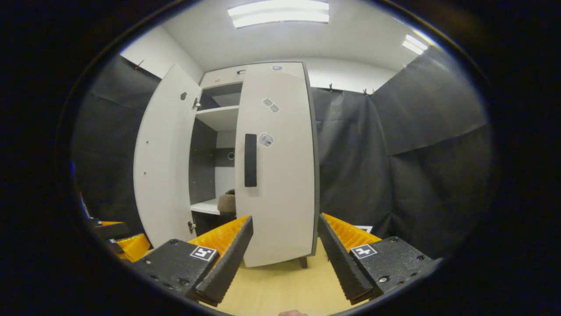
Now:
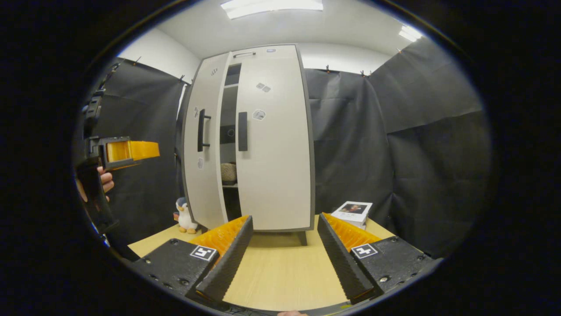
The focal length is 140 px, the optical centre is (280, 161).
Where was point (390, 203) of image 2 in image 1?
[389, 223]
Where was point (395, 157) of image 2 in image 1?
[395, 179]
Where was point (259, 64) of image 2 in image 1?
[265, 82]
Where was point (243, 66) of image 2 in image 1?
[248, 83]
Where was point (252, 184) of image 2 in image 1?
[254, 215]
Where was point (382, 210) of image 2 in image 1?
[381, 230]
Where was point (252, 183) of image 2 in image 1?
[254, 214]
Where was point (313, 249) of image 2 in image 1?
[314, 271]
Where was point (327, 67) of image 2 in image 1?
[330, 86]
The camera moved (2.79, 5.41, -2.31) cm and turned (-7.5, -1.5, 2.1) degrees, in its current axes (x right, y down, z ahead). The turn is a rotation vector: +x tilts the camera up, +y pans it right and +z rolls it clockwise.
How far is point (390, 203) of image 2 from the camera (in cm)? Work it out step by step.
In image 1: (389, 223)
Lens distortion: too large to triangulate
Estimated depth ≈ 89.8 cm
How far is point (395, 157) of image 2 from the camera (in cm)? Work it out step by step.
In image 1: (395, 179)
Lens distortion: too large to triangulate
Estimated depth ≈ 84.2 cm
